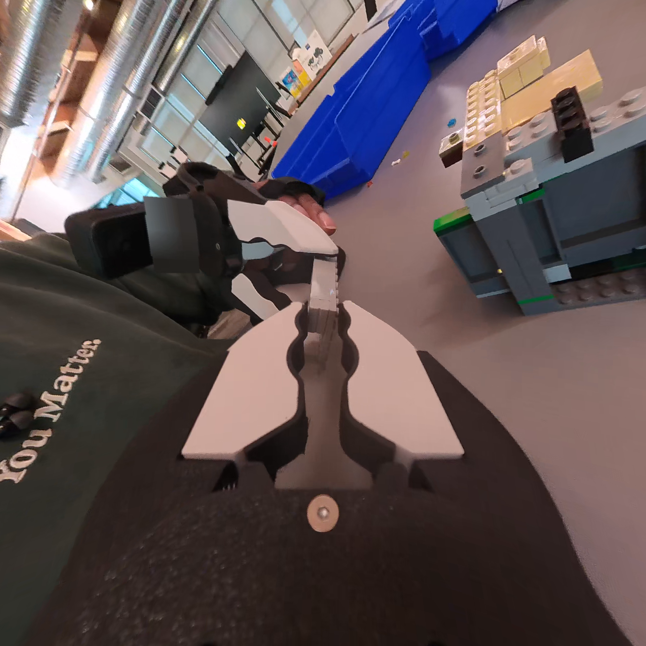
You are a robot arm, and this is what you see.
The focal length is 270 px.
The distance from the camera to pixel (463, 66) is 42 cm.
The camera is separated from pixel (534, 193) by 12 cm.
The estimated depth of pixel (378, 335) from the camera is 10 cm.
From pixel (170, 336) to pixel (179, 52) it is 705 cm.
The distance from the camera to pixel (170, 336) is 32 cm.
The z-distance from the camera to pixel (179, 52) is 485 cm.
